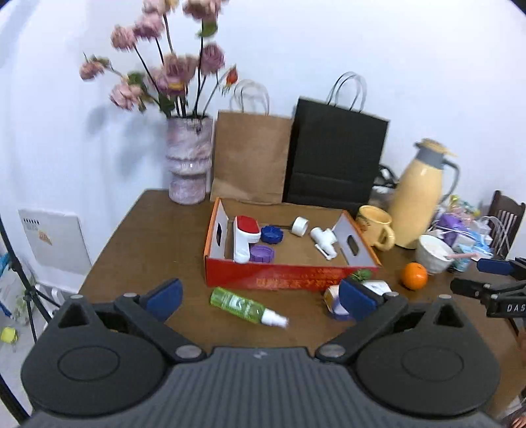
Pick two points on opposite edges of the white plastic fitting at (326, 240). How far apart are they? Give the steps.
Physical size ≈ 5.5 cm
Endpoints: (316, 247), (335, 236)
Apparent size = √((335 - 316)² + (247 - 236)²) = 22 px
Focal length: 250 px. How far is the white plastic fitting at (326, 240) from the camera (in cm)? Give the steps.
Depth = focal length · physical size / apparent size = 250 · 5.5 / 22 = 62.5 cm
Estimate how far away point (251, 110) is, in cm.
66.2
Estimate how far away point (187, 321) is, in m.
0.36
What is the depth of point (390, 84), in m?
0.62
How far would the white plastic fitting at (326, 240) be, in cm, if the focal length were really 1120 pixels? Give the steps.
Depth = focal length · physical size / apparent size = 1120 · 5.5 / 22 = 280.0 cm
